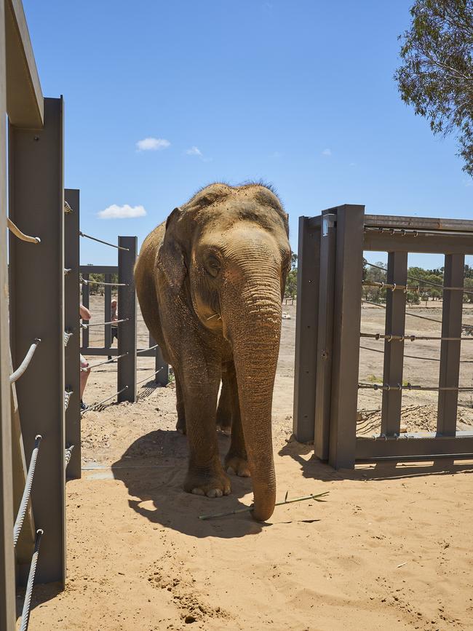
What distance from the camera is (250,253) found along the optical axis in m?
3.72

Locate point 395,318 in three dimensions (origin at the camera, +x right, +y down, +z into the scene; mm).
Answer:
(1586, 29, 5324)

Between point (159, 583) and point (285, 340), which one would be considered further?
point (285, 340)

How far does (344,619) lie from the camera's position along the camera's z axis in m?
2.62

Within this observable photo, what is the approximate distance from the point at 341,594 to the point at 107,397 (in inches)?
251

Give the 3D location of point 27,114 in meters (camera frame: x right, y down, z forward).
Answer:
(-0.92, -0.88, 2.35)

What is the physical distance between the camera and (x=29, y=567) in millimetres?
2672

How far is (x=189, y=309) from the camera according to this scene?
4.63 m

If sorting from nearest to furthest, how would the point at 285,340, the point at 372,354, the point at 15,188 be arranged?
1. the point at 15,188
2. the point at 372,354
3. the point at 285,340

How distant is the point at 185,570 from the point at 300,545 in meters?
0.79

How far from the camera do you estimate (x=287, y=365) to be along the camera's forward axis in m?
12.8

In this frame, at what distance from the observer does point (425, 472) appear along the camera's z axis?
16.8ft

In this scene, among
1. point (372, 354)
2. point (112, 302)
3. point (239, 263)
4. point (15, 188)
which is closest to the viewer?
point (15, 188)

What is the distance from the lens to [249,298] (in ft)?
11.8

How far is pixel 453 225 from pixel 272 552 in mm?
3637

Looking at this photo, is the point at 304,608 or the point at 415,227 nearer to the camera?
the point at 304,608

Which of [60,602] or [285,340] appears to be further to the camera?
[285,340]

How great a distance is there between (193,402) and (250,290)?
4.32 feet

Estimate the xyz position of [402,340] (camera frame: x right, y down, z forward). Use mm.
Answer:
(1663, 255, 5340)

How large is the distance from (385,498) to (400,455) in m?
1.11

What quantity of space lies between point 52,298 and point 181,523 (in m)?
1.98

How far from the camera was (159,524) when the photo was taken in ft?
12.2

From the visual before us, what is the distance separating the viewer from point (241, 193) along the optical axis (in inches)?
169
